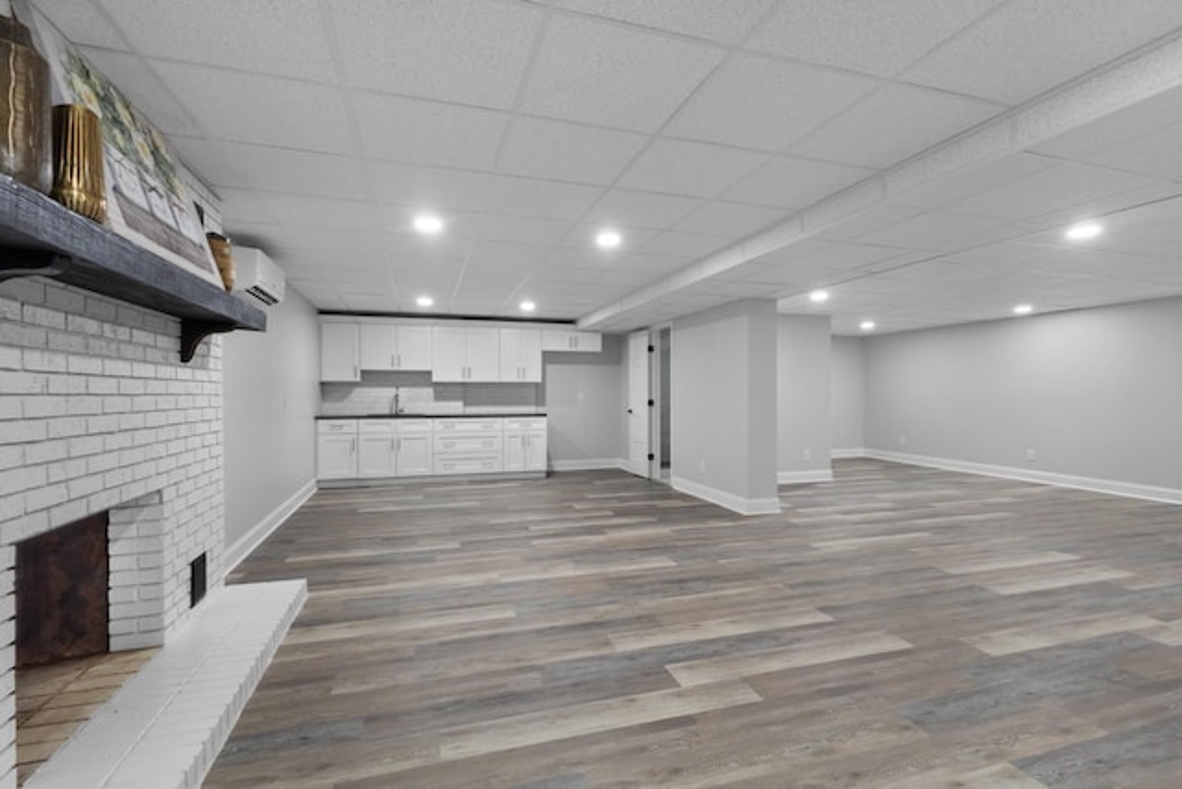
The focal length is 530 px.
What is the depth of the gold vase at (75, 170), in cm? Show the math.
Endpoints: (76, 104), (80, 215)
Actual size ≈ 30.1 cm
Apparent size = √((80 − 76)² + (215 − 104)²) = 111 px
Depth = focal length × actual size / apparent size = 530 × 30.1 / 111 = 143.7 cm
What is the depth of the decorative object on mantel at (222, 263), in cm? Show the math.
Endpoints: (211, 231), (232, 291)
Actual size ≈ 31.4 cm
Apparent size = √((232 − 211)² + (291 − 231)²) = 64 px
Depth = focal length × actual size / apparent size = 530 × 31.4 / 64 = 260.0 cm
